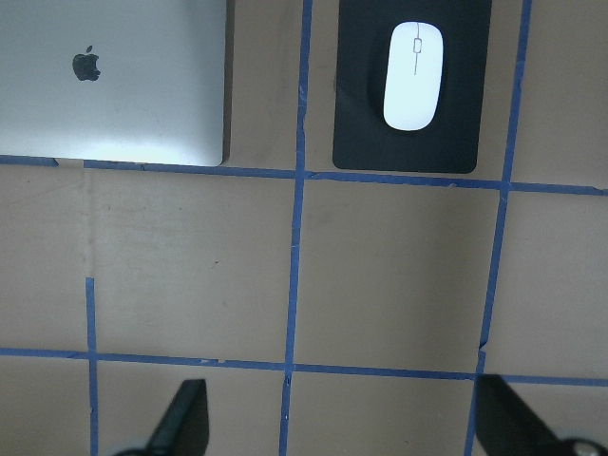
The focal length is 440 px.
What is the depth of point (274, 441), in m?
0.572
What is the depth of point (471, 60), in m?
0.488
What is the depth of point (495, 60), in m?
0.488
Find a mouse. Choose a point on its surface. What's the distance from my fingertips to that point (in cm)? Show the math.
Where the fingertips would meet: at (338, 387), depth ~ 16.0 cm
Mouse: at (414, 68), depth ~ 46.9 cm
Ahead = object depth - fingertip depth = 46.9 - 16.0 = 30.9 cm
Right of the fingertips ~ 10.4 cm
Down from the fingertips ~ -22.7 cm
Total distance = sqrt(ahead**2 + right**2 + down**2) = sqrt(30.9**2 + 10.4**2 + (-22.7)**2) = 39.7 cm
